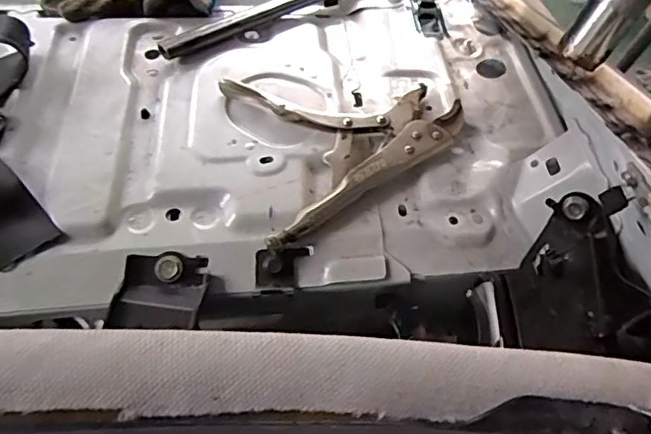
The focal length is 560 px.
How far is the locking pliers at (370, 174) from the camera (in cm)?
49.1
